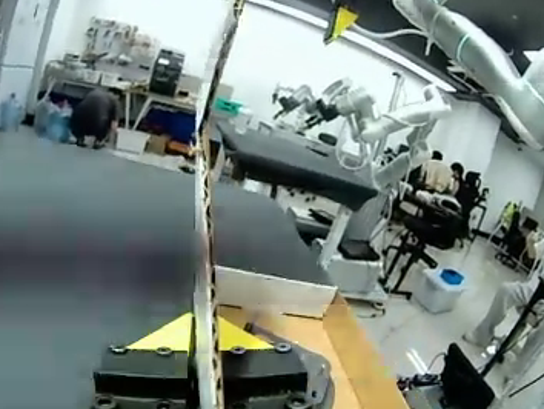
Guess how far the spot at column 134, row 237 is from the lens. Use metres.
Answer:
0.351 metres
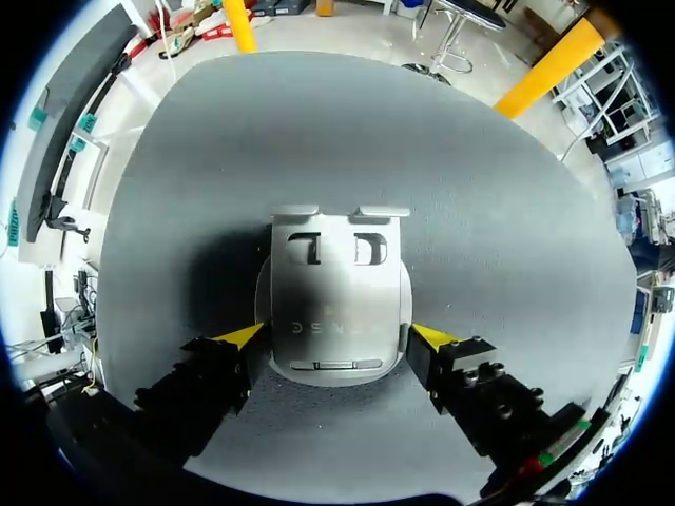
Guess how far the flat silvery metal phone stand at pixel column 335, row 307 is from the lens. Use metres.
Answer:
0.094 metres
